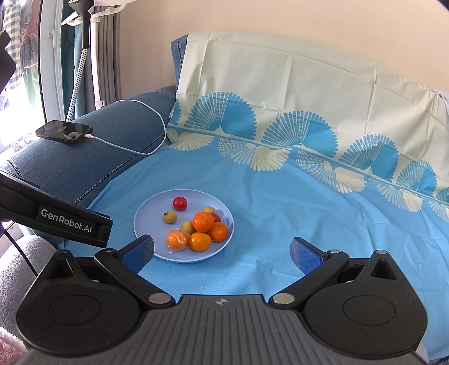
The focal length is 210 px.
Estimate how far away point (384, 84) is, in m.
0.516
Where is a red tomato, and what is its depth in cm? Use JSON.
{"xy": [179, 203], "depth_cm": 44.1}
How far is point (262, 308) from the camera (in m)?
0.054
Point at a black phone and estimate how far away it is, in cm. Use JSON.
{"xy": [63, 131], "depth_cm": 36.5}
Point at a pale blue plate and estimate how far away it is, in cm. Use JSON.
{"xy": [148, 225], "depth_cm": 39.8}
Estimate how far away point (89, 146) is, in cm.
39.9
